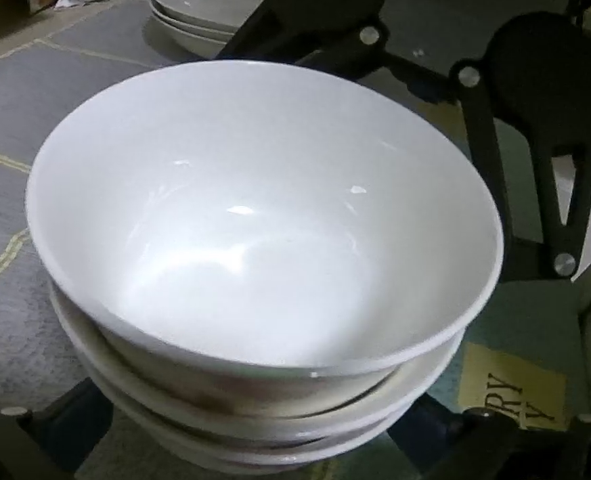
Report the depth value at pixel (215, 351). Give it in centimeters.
13.0
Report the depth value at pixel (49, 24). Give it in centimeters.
40.0
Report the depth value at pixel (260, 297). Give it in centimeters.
14.5
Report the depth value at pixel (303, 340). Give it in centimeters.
13.6
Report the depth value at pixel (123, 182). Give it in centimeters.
13.2
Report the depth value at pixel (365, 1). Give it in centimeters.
17.0
